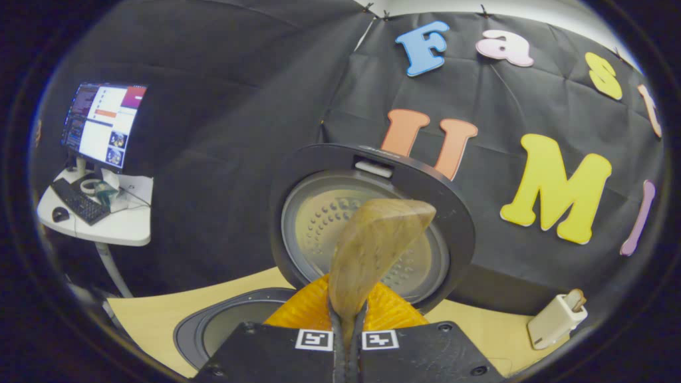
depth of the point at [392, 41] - 79.6cm
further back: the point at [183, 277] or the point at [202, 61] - the point at [183, 277]
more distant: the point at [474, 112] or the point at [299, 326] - the point at [474, 112]
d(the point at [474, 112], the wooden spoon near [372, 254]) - 74.1cm
